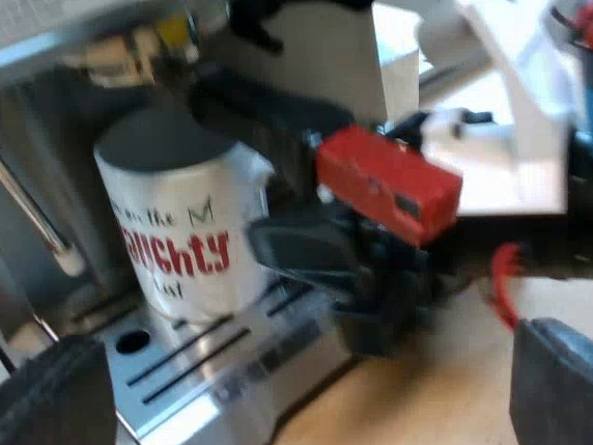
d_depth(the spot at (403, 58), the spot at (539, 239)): 32.3 cm
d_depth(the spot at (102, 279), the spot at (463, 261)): 13.2 cm
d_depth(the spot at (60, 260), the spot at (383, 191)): 16.1 cm
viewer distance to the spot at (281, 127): 21.5 cm
